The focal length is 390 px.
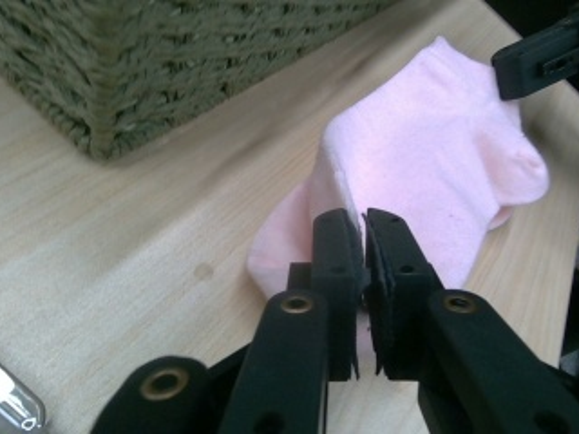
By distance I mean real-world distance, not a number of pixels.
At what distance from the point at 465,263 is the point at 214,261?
0.325ft

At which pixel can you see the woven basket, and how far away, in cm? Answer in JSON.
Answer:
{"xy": [160, 62], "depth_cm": 11.7}

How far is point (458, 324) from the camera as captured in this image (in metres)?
0.06

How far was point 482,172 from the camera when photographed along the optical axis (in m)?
0.18

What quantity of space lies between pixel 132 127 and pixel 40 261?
0.05m

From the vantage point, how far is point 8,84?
0.14m

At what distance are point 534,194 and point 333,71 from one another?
122 mm

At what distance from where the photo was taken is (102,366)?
11.0 centimetres

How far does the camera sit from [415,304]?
7.6 cm

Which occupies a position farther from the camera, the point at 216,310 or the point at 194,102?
the point at 194,102

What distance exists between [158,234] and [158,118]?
0.131ft

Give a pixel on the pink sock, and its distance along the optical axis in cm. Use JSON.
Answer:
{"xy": [442, 152], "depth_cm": 17.8}

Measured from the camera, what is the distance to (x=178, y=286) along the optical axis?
127 mm

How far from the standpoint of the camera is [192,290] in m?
0.13

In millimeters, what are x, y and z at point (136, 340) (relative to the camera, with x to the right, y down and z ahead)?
(-44, 36, 116)

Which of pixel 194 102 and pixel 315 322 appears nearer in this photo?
pixel 315 322

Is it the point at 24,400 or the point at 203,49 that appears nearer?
the point at 24,400

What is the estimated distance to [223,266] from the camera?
13.6 centimetres

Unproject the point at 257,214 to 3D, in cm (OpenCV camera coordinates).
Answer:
(-1.2, -0.1, 15.1)
